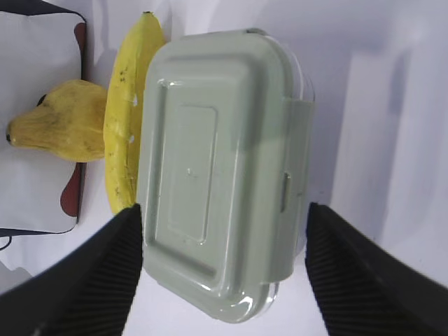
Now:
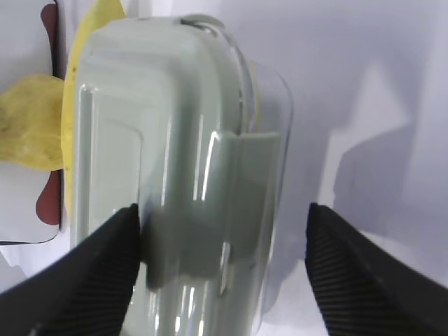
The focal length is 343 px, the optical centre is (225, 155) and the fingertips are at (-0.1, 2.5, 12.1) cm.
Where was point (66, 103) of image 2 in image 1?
[110, 100]
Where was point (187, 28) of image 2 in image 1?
[254, 35]
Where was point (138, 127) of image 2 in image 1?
[214, 106]
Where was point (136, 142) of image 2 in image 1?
[211, 116]
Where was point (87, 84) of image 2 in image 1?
[165, 78]
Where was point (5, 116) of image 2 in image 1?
[54, 112]
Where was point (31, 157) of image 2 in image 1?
[71, 148]
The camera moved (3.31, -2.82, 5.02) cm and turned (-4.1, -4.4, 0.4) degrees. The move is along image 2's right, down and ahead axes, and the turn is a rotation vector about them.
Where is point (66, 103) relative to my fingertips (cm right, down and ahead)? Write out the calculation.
Same point in image 1: (110, 100)
Lens distortion: small
Corrected for the turn = (110, 100) rotated by (4.1, 4.4, -0.4) degrees = (137, 77)
Shift in x = 137 - 66 = 71 px
Pixels from centre = 137 - 225 = -88 px
Depth = (focal length · move right - pixels from centre · move ahead) / shift = (343 · 3.31 - (-88) · 5.02) / 71 = (1135.33 - (-441.76)) / 71 = 1577.09 / 71 = 22.2 cm
Right of the camera = (x - centre x) · depth / focal length = (66 - 225) · 22.2 / 343 = -10.3 cm
Down from the camera = (y - centre y) · depth / focal length = (103 - 155) · 22.2 / 343 = -3.4 cm
From the fingertips = (right, down, depth) - fingertips = (-10.3, -3.4, 22.2) - (-0.1, 2.5, 12.1) = (-10.2, -5.9, 10.1) cm
Between the fingers? no
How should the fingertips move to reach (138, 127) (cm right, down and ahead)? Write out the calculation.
Same point in image 1: (214, 106)
Lens distortion: small
Corrected for the turn = (214, 106) rotated by (4.1, 4.4, -0.4) degrees = (240, 81)
Shift in x = 240 - 138 = 102 px
Pixels from centre = 240 - 225 = 15 px
Depth = (focal length · move right - pixels from centre · move ahead) / shift = (343 · 3.31 - 15 · 5.02) / 102 = (1135.33 - 75.3) / 102 = 1060.03 / 102 = 10.4 cm
Right of the camera = (x - centre x) · depth / focal length = (138 - 225) · 10.4 / 343 = -2.6 cm
Down from the camera = (y - centre y) · depth / focal length = (127 - 155) · 10.4 / 343 = -0.8 cm
From the fingertips = (right, down, depth) - fingertips = (-2.6, -0.8, 10.4) - (-0.1, 2.5, 12.1) = (-2.5, -3.3, -1.7) cm
Between the fingers? no
